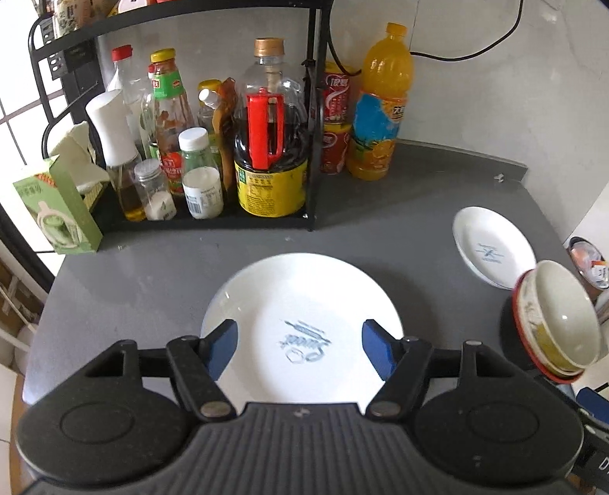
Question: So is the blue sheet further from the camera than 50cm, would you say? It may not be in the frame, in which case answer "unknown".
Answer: unknown

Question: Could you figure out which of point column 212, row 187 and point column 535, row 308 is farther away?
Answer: Point column 212, row 187.

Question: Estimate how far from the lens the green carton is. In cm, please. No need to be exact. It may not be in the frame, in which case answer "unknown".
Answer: 31cm.

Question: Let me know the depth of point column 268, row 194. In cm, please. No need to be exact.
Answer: 38cm.

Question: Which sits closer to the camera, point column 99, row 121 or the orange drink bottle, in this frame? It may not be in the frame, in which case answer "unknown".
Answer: Point column 99, row 121.

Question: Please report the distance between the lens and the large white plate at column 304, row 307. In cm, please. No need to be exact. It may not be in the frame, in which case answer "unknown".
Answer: 35cm.

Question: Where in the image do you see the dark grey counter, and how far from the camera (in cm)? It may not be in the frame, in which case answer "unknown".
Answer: column 362, row 214, 47cm

